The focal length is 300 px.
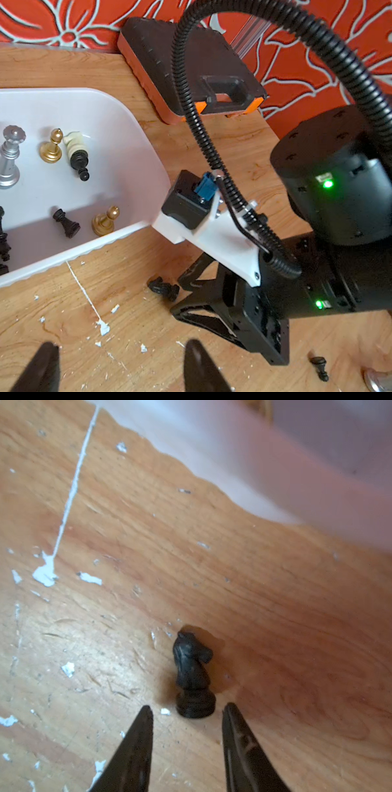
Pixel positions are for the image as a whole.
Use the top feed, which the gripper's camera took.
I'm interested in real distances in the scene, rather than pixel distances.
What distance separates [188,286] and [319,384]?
0.222m

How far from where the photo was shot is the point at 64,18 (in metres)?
0.413

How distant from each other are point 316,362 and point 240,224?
27.8 centimetres

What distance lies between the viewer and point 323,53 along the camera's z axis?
0.462ft

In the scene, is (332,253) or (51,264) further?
(332,253)

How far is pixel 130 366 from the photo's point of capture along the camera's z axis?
0.267m

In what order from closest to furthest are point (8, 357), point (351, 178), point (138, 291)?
point (351, 178) < point (8, 357) < point (138, 291)

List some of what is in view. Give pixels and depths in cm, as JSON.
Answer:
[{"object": "storage box", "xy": [13, 92], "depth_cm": 24.5}]

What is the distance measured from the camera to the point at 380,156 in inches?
6.91

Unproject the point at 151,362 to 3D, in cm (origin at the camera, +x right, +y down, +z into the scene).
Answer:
(-4.4, 14.7, 28.1)

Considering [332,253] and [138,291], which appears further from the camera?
[138,291]

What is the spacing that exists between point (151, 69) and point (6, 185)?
30.1 centimetres

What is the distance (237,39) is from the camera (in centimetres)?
77.3

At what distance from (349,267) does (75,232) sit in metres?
0.226

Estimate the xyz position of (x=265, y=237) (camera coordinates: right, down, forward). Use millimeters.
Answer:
(45, 26, 225)

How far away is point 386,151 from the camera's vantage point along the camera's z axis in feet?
0.550

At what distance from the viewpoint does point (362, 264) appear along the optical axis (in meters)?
0.220

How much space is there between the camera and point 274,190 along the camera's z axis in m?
0.580
